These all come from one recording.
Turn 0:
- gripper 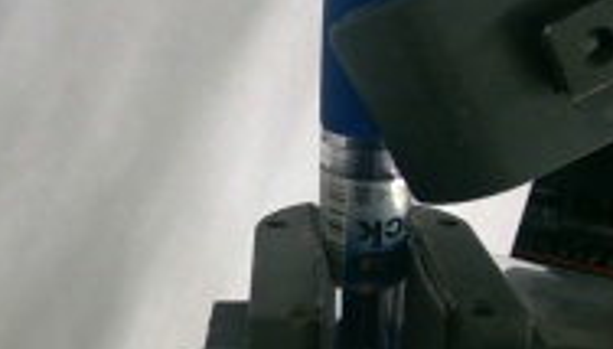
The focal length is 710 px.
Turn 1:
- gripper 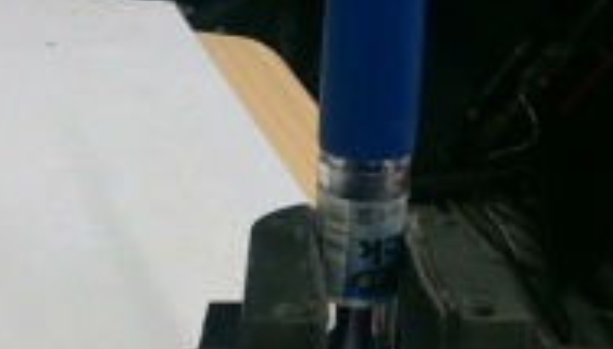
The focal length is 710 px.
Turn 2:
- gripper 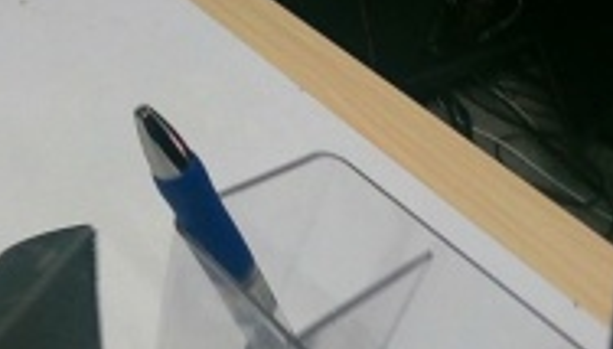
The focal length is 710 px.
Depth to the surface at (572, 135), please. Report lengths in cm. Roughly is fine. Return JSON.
{"result_cm": 169}
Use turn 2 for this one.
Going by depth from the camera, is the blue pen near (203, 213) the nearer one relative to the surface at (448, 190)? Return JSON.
{"result": true}
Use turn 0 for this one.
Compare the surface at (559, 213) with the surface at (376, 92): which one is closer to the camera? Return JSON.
{"result": "surface at (376, 92)"}
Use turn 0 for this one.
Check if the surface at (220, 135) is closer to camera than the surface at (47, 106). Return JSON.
{"result": false}
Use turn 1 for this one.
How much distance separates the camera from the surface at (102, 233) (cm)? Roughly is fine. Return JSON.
{"result_cm": 30}
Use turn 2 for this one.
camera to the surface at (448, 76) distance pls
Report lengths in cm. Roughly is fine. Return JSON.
{"result_cm": 169}
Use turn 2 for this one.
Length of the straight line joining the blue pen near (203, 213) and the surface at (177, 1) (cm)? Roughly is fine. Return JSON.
{"result_cm": 35}
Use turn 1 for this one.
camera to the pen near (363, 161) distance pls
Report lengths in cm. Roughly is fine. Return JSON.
{"result_cm": 9}
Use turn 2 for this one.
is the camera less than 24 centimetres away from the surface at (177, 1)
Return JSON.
{"result": false}
